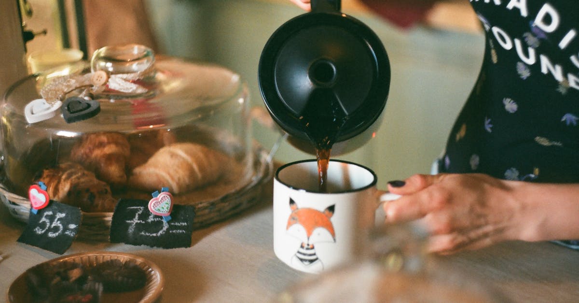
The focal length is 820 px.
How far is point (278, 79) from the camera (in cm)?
73.1
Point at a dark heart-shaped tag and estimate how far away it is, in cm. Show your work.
Location: (79, 109)
Edges: (62, 111), (100, 107)
Size in the image = √((100 − 62)² + (111 − 107)²) = 38 px
True size ≈ 3.7 cm
Distance from the camera = focal length × true size / size in the image = 820 × 3.7 / 38 = 79.8 cm
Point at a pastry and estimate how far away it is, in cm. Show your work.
Location: (179, 168)
Edges: (130, 178), (229, 159)
Size in the image = √((229 − 130)² + (178 − 159)²) = 101 px
True size ≈ 10.4 cm
Distance from the camera = focal length × true size / size in the image = 820 × 10.4 / 101 = 84.4 cm
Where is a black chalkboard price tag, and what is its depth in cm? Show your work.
Location: (151, 225)
Edges: (111, 222), (192, 229)
Size in the image = √((192 − 111)² + (229 − 222)²) = 81 px
True size ≈ 7.7 cm
Distance from the camera = focal length × true size / size in the image = 820 × 7.7 / 81 = 78.0 cm
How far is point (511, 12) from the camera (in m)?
0.813
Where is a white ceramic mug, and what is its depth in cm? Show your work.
Location: (323, 214)
Edges: (278, 257), (370, 170)
Size in the image = √((370 − 278)² + (257 − 170)²) = 127 px
True size ≈ 10.6 cm
Distance from the camera = focal length × true size / size in the image = 820 × 10.6 / 127 = 68.4 cm
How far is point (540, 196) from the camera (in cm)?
73.7
